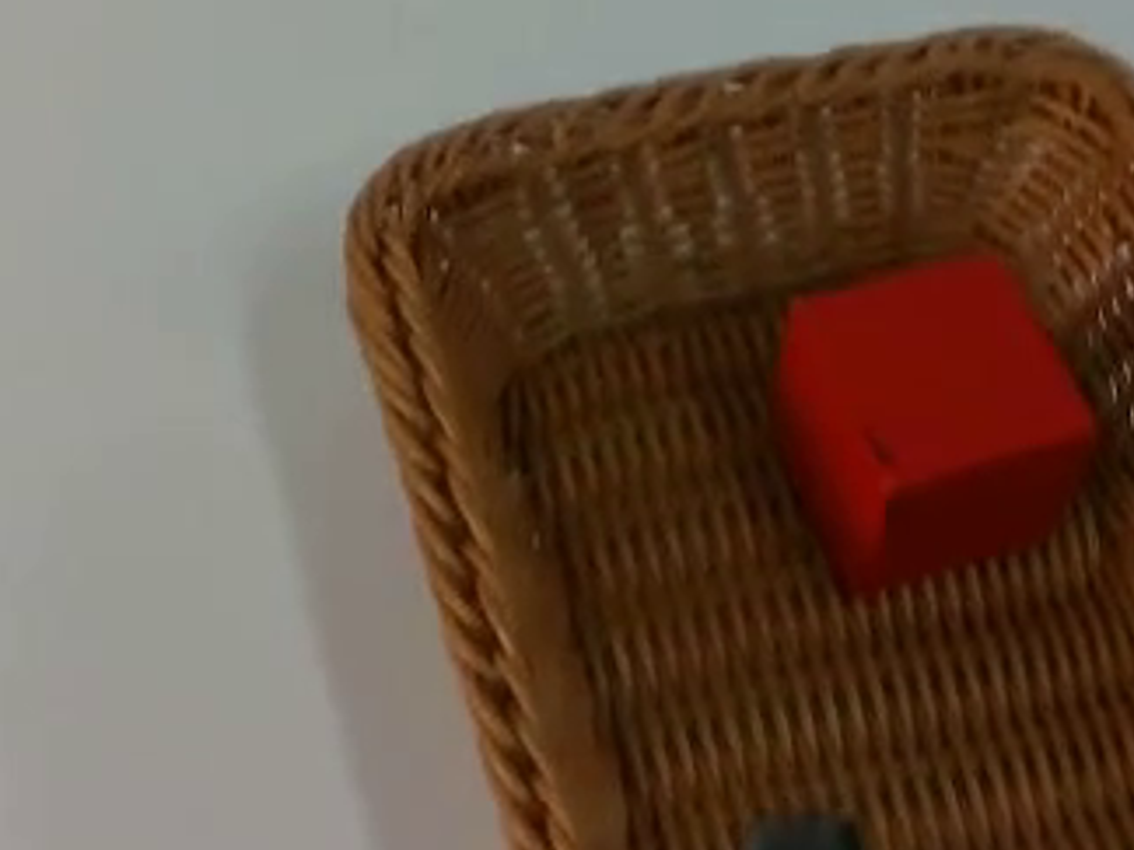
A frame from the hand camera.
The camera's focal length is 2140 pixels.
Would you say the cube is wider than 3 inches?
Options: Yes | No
No

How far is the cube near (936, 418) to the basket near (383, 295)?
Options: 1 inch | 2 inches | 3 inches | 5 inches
5 inches

